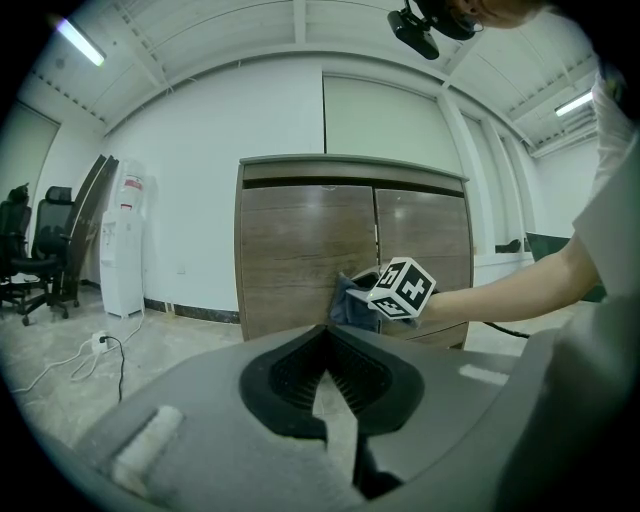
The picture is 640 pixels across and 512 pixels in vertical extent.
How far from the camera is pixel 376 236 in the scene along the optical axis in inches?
15.06

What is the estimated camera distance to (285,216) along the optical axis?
0.368 m

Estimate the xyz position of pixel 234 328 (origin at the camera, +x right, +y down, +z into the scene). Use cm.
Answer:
(-52.9, 46.9, 79.5)

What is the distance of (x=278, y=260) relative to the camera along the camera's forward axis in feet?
1.201

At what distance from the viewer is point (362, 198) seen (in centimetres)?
38.1

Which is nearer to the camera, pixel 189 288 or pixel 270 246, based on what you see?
pixel 270 246

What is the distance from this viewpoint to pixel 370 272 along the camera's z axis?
0.342 meters

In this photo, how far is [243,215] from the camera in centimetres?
35.9

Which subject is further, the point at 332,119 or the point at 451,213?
the point at 332,119

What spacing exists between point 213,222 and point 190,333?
70.8 centimetres

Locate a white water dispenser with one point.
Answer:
(122, 240)

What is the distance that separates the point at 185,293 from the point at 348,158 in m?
1.262

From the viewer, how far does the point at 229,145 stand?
867 mm

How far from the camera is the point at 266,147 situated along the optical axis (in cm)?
88.5

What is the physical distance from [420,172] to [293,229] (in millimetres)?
427

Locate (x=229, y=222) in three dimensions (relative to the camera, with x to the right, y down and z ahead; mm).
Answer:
(-578, -192, 862)

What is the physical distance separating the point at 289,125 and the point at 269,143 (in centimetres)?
21.4

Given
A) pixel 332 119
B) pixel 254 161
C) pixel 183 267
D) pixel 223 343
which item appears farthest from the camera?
pixel 332 119
